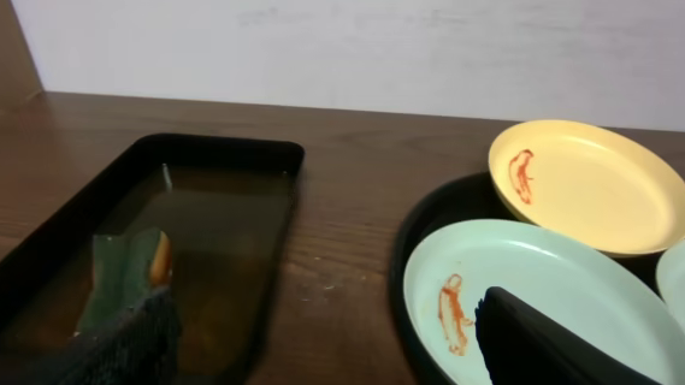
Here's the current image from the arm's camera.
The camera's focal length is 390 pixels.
From the wrist camera view, is the brownish liquid on the gripper's left side?
A: Yes
B: No
A
Horizontally speaking, is the yellow plate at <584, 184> right of the tool tip?
A: Yes
B: No
A
How far across, left or right, is the small rectangular black tray at <204, 187> from the jaws?
A: left: 135 mm
B: right: 135 mm
A
How deep is the small rectangular black tray at <204, 187> relative to the fingertips, in the gripper's pointing direction?
A: 187 mm
B: 481 mm
C: 770 mm
D: 300 mm
D
How far away from the viewer does the brownish liquid sit?
A: 617 mm
B: 389 mm
C: 245 mm
D: 979 mm
B
